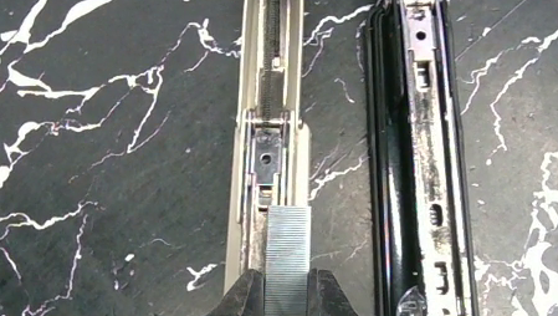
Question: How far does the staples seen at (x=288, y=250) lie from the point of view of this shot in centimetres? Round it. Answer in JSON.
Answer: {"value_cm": 15}

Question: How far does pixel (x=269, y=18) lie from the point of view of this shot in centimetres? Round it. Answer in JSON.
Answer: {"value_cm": 23}

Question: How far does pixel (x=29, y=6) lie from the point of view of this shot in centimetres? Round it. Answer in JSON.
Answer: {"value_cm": 26}

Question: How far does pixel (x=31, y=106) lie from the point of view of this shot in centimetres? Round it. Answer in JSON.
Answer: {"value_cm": 25}

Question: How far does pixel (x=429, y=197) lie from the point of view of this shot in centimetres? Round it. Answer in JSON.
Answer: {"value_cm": 20}

